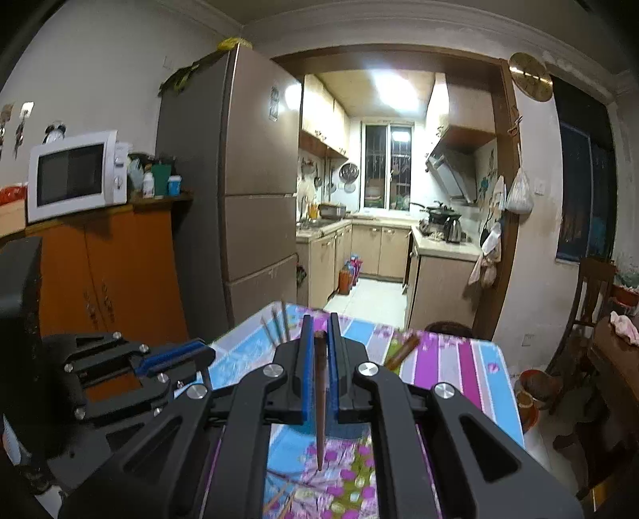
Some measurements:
**which one is more distant the spot at pixel (170, 257) or the spot at pixel (502, 338)
A. the spot at pixel (502, 338) B. the spot at pixel (170, 257)**
A. the spot at pixel (502, 338)

**I'd like the distance from the camera to the spot at pixel (332, 53).
A. 117.9 centimeters B. 181.1 centimeters**
A. 117.9 centimeters

**Is the spot at pixel (181, 294) at less than 85 centimeters from the camera?
A. Yes B. No**
B. No

